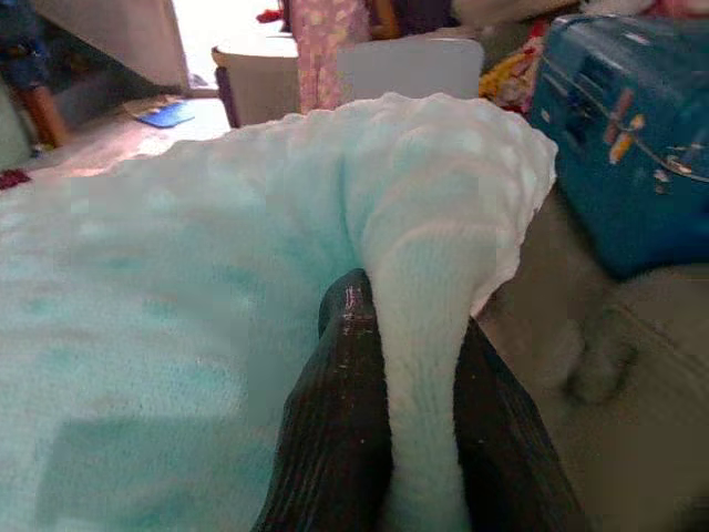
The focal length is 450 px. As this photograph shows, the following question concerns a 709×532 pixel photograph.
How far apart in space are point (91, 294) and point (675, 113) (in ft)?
2.046

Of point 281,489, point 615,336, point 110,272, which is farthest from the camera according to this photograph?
point 615,336

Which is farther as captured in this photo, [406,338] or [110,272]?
[110,272]

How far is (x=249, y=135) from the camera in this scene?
14.5 cm

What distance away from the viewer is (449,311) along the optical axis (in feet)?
0.213

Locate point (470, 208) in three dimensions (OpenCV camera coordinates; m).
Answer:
(0.021, -0.010, 0.082)

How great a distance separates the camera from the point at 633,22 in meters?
0.814

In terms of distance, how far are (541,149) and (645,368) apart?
0.468 meters

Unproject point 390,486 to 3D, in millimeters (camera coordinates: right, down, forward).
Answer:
(5, 29, 58)

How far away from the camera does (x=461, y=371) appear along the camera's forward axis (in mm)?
62

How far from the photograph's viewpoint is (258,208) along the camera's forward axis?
0.122 meters

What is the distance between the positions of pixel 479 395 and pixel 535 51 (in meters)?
1.316

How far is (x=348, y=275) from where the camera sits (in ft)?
0.265

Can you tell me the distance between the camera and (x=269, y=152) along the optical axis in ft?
0.443

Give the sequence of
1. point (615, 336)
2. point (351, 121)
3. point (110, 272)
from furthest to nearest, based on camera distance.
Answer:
1. point (615, 336)
2. point (351, 121)
3. point (110, 272)

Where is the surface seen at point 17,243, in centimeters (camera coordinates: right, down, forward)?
(-9.6, -0.5, 12.7)

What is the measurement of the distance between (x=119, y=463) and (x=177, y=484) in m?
0.011

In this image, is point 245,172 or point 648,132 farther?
point 648,132

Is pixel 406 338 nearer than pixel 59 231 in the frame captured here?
Yes

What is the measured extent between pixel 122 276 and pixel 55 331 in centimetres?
1.9

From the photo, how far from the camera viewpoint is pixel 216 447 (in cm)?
7.9

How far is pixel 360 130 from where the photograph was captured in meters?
0.125
